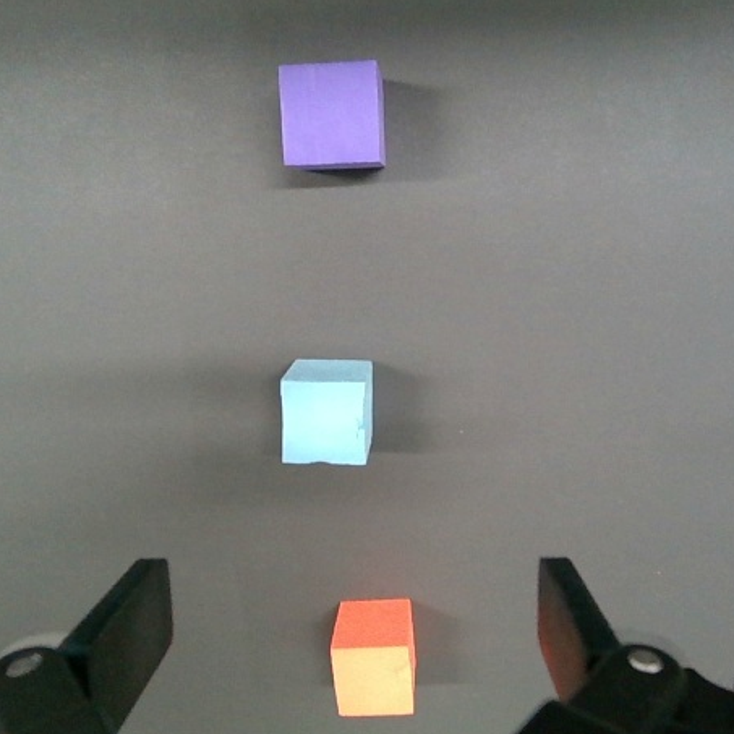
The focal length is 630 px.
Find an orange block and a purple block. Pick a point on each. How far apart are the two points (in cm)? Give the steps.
Orange block: pixel (375, 658), depth: about 47.2 cm
Purple block: pixel (331, 112), depth: about 38.5 cm
Offset across the image: about 37.9 cm
Depth offset = 47.2 - 38.5 = 8.7 cm
Straight-line distance = sqrt(offset across the image^2 + depth offset^2) = sqrt(37.9^2 + 8.7^2) = 38.9 cm
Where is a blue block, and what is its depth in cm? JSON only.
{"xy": [328, 412], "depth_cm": 42.5}
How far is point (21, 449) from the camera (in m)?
0.514
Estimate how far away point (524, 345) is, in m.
0.469
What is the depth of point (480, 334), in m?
0.469
